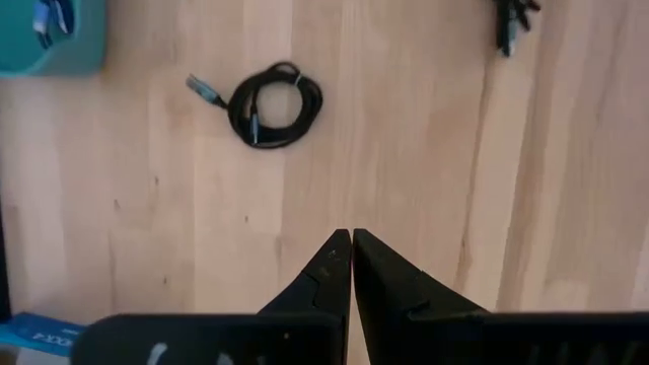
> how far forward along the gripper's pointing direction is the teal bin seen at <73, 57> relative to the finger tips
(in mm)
192 millimetres
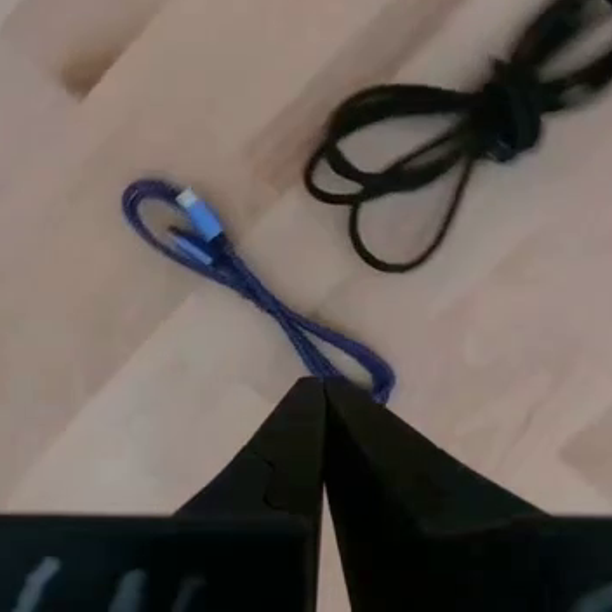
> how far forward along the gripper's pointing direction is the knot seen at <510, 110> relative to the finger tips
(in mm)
144 millimetres
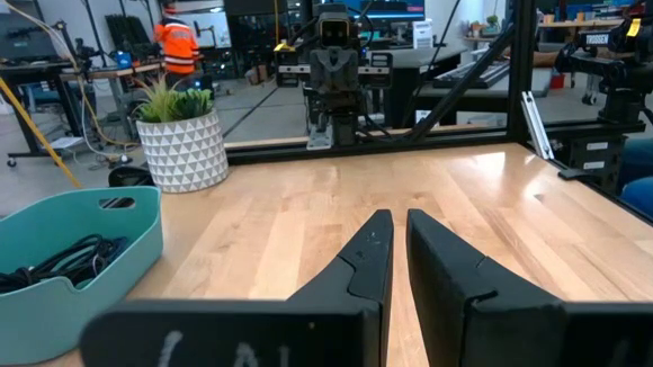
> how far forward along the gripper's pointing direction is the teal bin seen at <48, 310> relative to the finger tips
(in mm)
129 millimetres
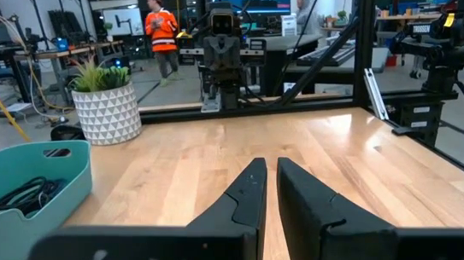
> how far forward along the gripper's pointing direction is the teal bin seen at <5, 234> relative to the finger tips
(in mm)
129 millimetres
